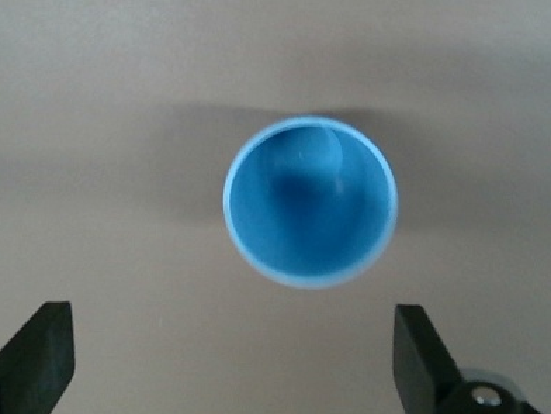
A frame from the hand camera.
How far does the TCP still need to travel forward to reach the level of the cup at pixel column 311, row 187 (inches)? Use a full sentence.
Depth-wise, along the approach, the cup at pixel column 311, row 187 lies in front of the fingers by 7.7 inches.

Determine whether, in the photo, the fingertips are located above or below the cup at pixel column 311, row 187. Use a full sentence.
In the photo, the fingertips are below the cup at pixel column 311, row 187.

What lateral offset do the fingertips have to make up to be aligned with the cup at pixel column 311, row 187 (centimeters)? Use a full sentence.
The left/right displacement of the cup at pixel column 311, row 187 relative to the tool tip is 3.9 centimeters to the right.

